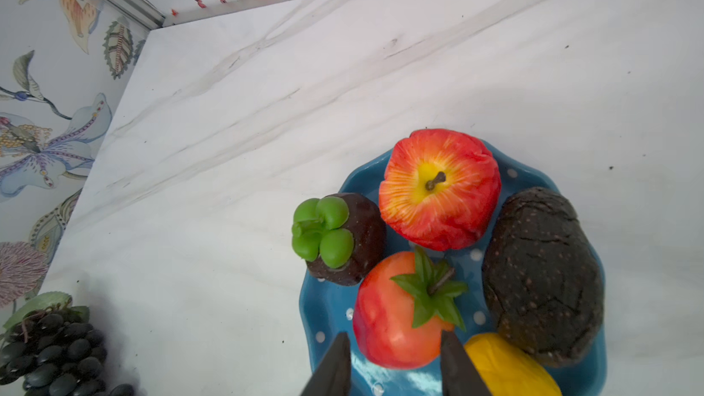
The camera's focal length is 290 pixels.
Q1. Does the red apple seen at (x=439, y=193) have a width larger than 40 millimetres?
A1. yes

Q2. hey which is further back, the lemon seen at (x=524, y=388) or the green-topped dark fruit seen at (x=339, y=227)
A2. the green-topped dark fruit

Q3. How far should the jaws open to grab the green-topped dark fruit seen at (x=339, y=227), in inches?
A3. roughly 2.3 inches

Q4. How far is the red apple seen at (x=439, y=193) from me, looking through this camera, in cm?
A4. roughly 14.3 centimetres

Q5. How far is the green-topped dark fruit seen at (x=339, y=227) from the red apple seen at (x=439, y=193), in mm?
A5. roughly 67 millimetres

